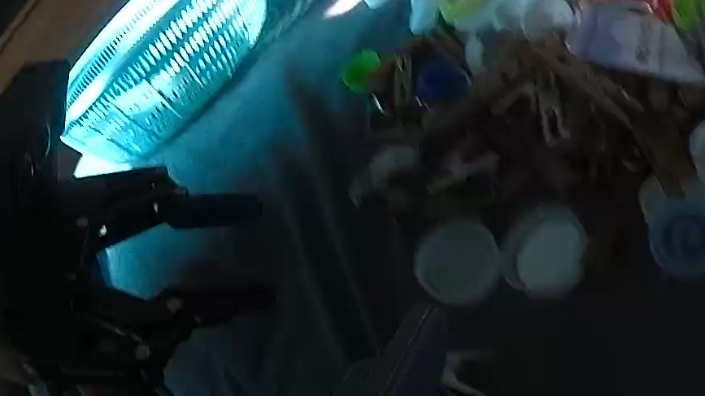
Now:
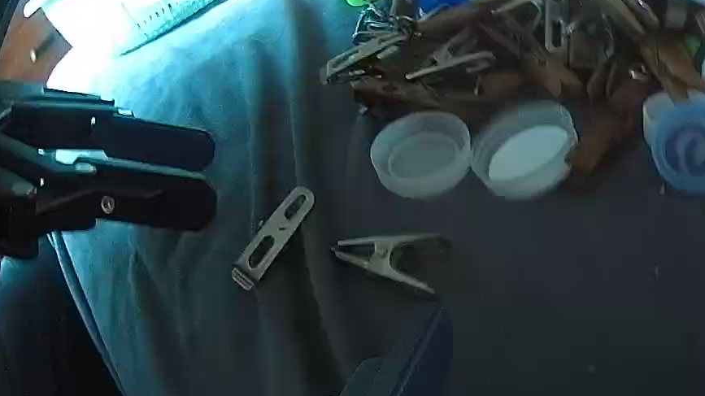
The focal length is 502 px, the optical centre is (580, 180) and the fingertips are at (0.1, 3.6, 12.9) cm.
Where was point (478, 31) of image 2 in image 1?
[482, 132]
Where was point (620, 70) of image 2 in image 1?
[614, 161]
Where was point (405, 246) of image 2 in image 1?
[465, 361]
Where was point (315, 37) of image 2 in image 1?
[331, 137]
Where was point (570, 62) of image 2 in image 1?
[570, 154]
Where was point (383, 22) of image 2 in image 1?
[390, 114]
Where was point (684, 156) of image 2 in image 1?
[680, 243]
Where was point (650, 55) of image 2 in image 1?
[641, 143]
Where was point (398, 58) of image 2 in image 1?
[417, 172]
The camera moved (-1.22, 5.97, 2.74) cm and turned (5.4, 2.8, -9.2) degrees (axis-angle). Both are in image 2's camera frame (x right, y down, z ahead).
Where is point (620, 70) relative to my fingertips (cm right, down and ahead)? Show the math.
Same point in image 1: (614, 161)
Lens distortion: small
Without the rotation = (614, 161) rotated by (-5.4, -2.8, 9.2) degrees = (588, 212)
Disparity in y = 212 - 70 = 142 px
Pixels from centre = 212 - 180 = 32 px
Depth = (focal length * move down - pixels from centre * move ahead) / disparity = (502 * 5.97 - 32 * 2.74) / 142 = (2996.94 - 87.68) / 142 = 2909.26 / 142 = 20.5 cm
Right of the camera = (x - centre x) * depth / focal length = (620 - 580) * 20.5 / 502 = 1.6 cm
Down from the camera = (y - centre y) * depth / focal length = (70 - 180) * 20.5 / 502 = -4.5 cm
From the fingertips = (right, down, depth) - fingertips = (1.6, -4.5, 20.5) - (0.1, 3.6, 12.9) = (1.5, -8.1, 7.6) cm
Between the fingers? no
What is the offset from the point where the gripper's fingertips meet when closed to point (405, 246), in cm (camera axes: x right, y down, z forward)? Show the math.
Same point in image 1: (465, 361)
Lens distortion: small
Without the rotation = (465, 361) rotated by (-5.4, -2.8, 9.2) degrees = (401, 395)
Disparity in y = 395 - 246 = 149 px
Pixels from centre = 395 - 180 = 215 px
Depth = (focal length * move down - pixels from centre * move ahead) / disparity = (502 * 5.97 - 215 * 2.74) / 149 = (2996.94 - 589.1) / 149 = 2407.84 / 149 = 16.2 cm
Right of the camera ~ -5.9 cm
Down from the camera ~ 2.2 cm
From the fingertips = (right, down, depth) - fingertips = (-5.9, 2.2, 16.2) - (0.1, 3.6, 12.9) = (-6.0, -1.4, 3.3) cm
Between the fingers? no
